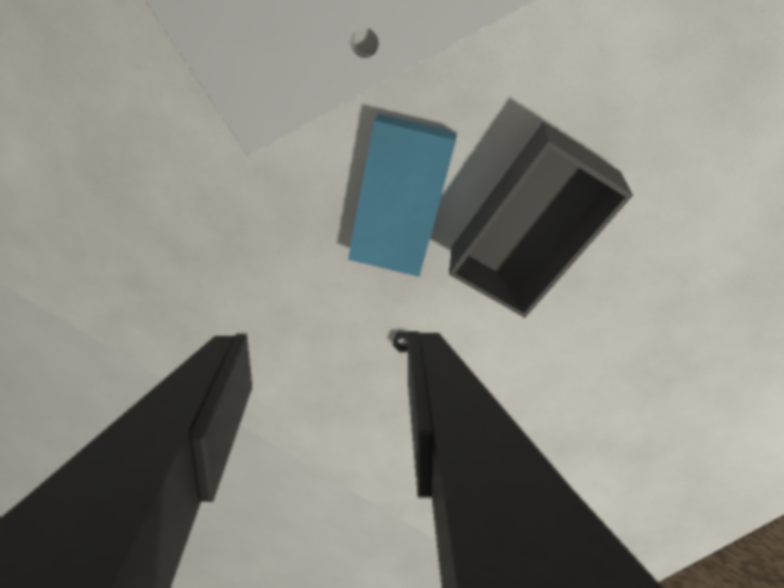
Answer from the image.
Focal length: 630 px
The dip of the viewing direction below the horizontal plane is 57°.
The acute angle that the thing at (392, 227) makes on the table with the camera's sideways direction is 78°.
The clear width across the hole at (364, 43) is 1.1 centimeters.
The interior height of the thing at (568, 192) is 2.3 centimeters.
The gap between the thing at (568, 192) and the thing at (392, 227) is 1.1 centimeters.
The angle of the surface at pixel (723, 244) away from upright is 90°.
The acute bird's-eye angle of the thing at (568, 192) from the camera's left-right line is 60°.
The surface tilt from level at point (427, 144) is 0°.
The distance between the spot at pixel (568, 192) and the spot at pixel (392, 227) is 7.6 centimeters.
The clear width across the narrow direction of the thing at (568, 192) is 3.5 centimeters.
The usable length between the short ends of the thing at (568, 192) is 6.4 centimeters.
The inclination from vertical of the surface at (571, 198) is 90°.
